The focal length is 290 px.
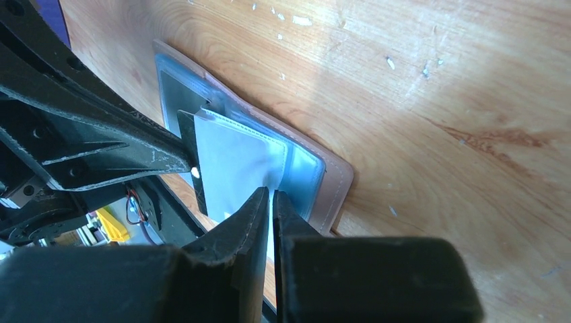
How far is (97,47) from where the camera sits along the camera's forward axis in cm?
29.9

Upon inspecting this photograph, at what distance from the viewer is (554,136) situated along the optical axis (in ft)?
0.221

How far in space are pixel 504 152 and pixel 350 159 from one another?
0.165 ft

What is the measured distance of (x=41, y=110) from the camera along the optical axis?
0.493 feet

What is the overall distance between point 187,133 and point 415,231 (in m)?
0.118

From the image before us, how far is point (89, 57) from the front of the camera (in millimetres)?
341

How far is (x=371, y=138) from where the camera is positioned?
0.104 m

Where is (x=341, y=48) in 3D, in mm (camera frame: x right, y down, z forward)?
(20, -38, 98)

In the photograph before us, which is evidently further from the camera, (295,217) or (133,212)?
(133,212)

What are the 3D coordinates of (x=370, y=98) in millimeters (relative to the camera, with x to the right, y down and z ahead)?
(30, -21, 98)

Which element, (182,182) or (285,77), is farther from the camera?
(182,182)

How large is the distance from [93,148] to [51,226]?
0.821ft

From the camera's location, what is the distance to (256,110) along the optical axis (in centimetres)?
14.0

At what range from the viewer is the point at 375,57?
91mm

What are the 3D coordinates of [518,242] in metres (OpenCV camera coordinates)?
(0.068, 0.024, 0.082)

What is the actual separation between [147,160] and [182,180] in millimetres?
110

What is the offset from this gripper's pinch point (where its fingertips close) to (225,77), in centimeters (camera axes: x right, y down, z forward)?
(-2.4, -6.2, 0.4)

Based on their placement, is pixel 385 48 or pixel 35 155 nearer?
pixel 385 48

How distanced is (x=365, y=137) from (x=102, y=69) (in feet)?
1.070

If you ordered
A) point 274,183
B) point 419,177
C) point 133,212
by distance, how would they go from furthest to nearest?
point 133,212 → point 274,183 → point 419,177

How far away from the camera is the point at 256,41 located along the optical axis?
126 millimetres

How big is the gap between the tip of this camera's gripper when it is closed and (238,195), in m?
0.028

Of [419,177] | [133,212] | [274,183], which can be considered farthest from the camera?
[133,212]

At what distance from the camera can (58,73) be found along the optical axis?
14.5 centimetres

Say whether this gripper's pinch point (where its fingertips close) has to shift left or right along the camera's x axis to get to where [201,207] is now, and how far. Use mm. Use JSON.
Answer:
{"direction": "left", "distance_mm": 48}

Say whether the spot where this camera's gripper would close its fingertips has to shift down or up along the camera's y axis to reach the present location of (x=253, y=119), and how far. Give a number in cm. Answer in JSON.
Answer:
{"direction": "up", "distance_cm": 3.7}

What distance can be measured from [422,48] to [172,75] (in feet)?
0.484
